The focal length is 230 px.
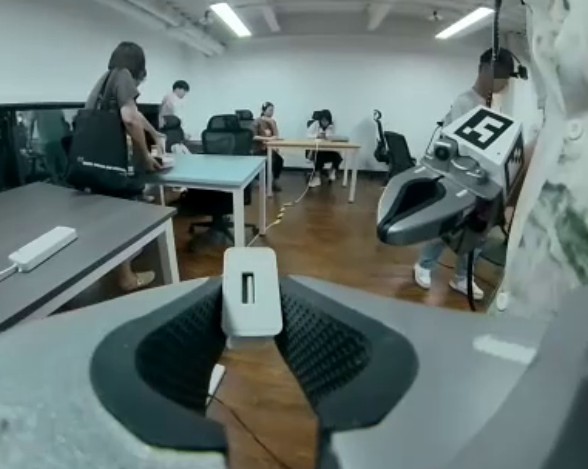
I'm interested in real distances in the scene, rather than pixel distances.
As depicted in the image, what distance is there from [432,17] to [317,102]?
2.115 metres

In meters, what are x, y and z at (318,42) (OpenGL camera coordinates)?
(0.560, 3.046, -2.997)

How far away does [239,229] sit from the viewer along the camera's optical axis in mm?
1347

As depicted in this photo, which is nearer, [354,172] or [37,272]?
[37,272]

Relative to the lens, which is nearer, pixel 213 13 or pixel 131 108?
pixel 131 108

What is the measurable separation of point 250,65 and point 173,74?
1.366m

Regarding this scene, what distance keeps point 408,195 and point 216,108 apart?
4245 millimetres

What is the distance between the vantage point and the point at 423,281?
1579 mm

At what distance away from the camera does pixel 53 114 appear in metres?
1.244

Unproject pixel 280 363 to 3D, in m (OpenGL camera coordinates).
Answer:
(-0.046, -0.608, -1.096)

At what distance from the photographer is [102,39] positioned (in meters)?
1.376

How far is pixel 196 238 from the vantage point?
196.4 centimetres

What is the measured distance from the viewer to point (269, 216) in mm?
2421

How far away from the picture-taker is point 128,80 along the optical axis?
790 mm

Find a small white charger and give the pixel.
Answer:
[249,292]

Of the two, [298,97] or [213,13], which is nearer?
[213,13]

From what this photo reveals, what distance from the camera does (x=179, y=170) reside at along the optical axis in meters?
1.327

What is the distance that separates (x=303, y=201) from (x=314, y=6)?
9.777 feet
